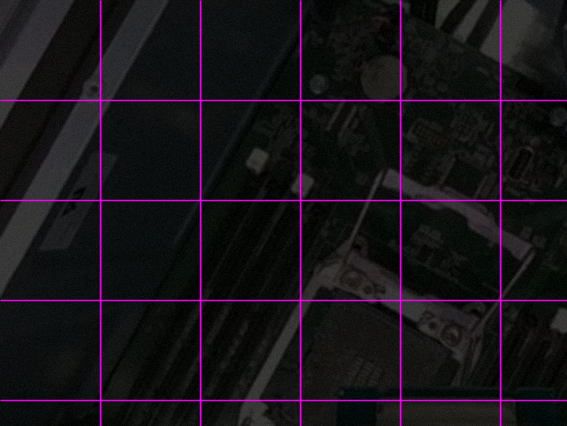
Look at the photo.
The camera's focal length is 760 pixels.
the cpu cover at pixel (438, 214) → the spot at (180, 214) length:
103 millimetres.
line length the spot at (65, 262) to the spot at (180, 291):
98 millimetres.
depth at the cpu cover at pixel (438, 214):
308 millimetres.
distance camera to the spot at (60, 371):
282 millimetres.
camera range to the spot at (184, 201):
301 millimetres.
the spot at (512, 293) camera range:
302 millimetres.
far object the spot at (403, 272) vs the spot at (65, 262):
The spot at (403, 272).
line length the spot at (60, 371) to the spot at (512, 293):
173 millimetres.
